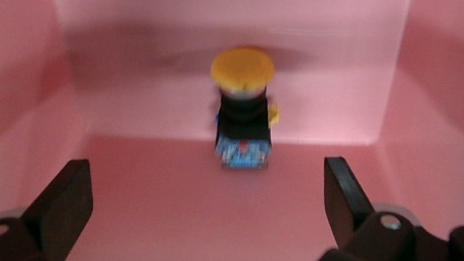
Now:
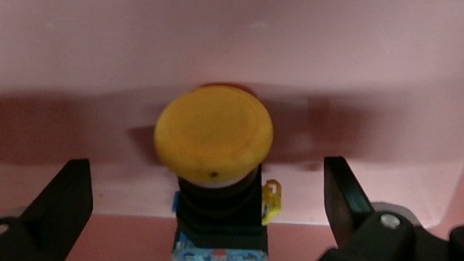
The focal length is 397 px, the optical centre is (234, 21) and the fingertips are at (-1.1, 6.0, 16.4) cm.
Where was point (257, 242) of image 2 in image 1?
[265, 136]
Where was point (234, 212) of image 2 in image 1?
[253, 118]
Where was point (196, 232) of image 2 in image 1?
[230, 129]
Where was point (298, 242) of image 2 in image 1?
[289, 152]
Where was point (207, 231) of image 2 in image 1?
[237, 128]
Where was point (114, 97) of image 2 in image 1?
[182, 56]
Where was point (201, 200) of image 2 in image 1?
[235, 108]
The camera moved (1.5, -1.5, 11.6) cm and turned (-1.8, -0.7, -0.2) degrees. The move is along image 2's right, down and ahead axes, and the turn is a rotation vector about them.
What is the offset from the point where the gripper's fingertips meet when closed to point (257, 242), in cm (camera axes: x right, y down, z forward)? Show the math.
Same point in image 1: (265, 136)
Lens distortion: small
Without the rotation = (265, 136) rotated by (1.8, 0.7, 0.2) degrees = (269, 123)
Parallax in y = 123 - 242 = -119 px
Pixels from centre = 123 - 21 = 102 px
Depth = (focal length × move down - pixels from centre × move ahead) / parallax = (397 × (-1.5) - 102 × 11.6) / (-119) = (-595.5 - 1183.2) / (-119) = -1778.7 / (-119) = 14.9 cm
Right of the camera = (x - centre x) × depth / focal length = (257 - 234) × 14.9 / 397 = 0.9 cm
Down from the camera = (y - centre y) × depth / focal length = (242 - 21) × 14.9 / 397 = 8.3 cm
From the fingertips = (right, down, depth) - fingertips = (0.9, 8.3, 14.9) - (-1.1, 6.0, 16.4) = (2.0, 2.3, -1.5) cm
Between the fingers? no
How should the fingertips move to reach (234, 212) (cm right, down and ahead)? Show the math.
Same point in image 1: (253, 118)
Lens distortion: small
Without the rotation = (253, 118) rotated by (1.8, 0.7, 0.2) degrees = (257, 105)
Parallax in y = 105 - 212 = -107 px
Pixels from centre = 105 - 21 = 84 px
Depth = (focal length × move down - pixels from centre × move ahead) / parallax = (397 × (-1.5) - 84 × 11.6) / (-107) = (-595.5 - 974.4) / (-107) = -1569.9 / (-107) = 14.7 cm
Right of the camera = (x - centre x) × depth / focal length = (234 - 234) × 14.7 / 397 = 0.0 cm
Down from the camera = (y - centre y) × depth / focal length = (212 - 21) × 14.7 / 397 = 7.1 cm
From the fingertips = (right, down, depth) - fingertips = (0.0, 7.1, 14.7) - (-1.1, 6.0, 16.4) = (1.1, 1.1, -1.7) cm
Between the fingers? yes
